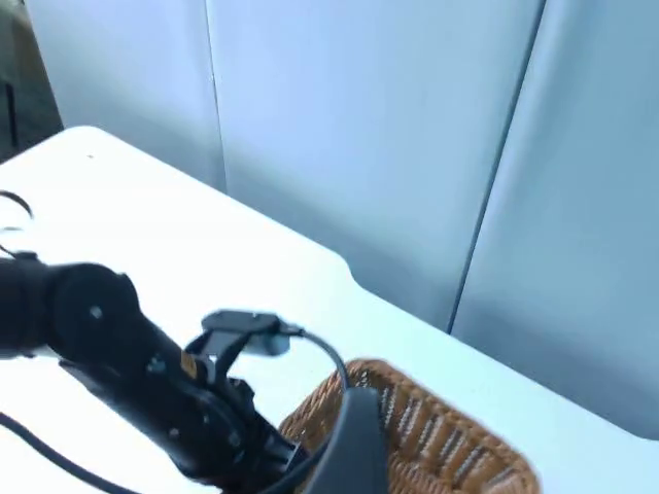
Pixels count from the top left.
Find which of the basket at (431, 431) and the surface at (313, 208) lies farther from the camera.
surface at (313, 208)
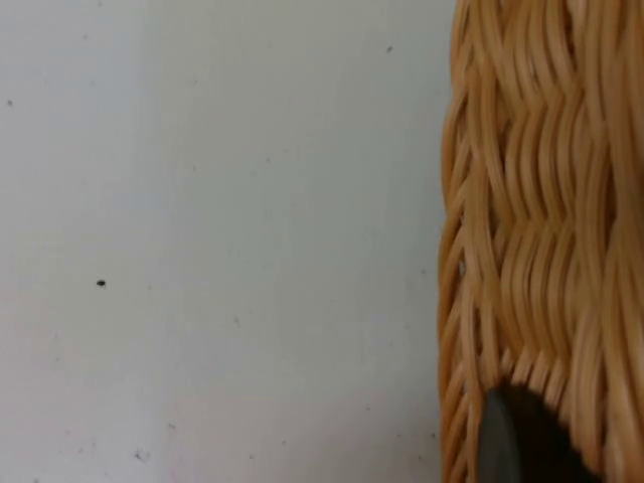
Find which of the surface at (171, 156) and the surface at (423, 325) lies farther from the camera.
surface at (423, 325)
